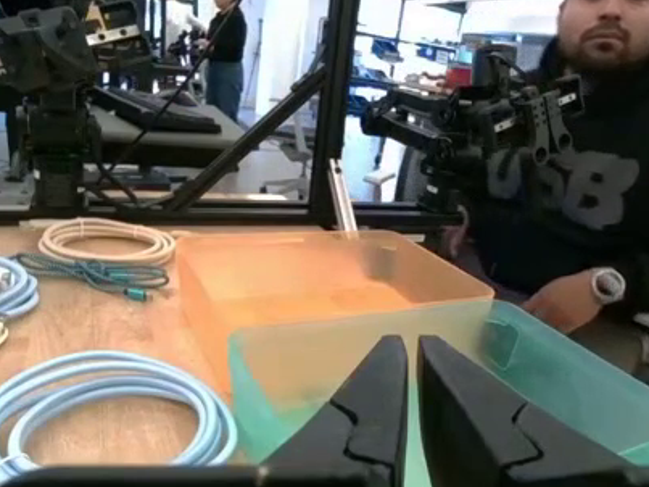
the point at (268, 229) range from camera (centimeters) ... 83
closer to viewer the point at (147, 416) vs the point at (131, 24) ... point at (147, 416)
measured depth of the point at (200, 307) (centimeters) ... 45
the point at (318, 402) camera range (centimeters) ... 40
the point at (495, 318) depth estimate (centimeters) ... 46
